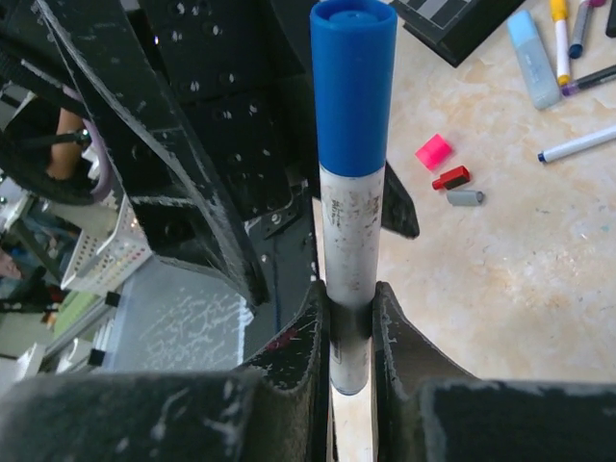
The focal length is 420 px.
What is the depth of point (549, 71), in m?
0.35
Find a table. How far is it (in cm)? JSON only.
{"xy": [585, 290], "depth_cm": 27.1}
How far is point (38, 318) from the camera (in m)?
3.16
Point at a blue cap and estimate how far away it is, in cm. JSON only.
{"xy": [352, 87], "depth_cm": 7.5}
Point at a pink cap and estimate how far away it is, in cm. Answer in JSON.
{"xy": [432, 152], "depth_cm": 40.3}
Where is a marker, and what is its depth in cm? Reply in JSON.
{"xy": [350, 232], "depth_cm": 10.1}
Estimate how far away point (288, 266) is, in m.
0.49
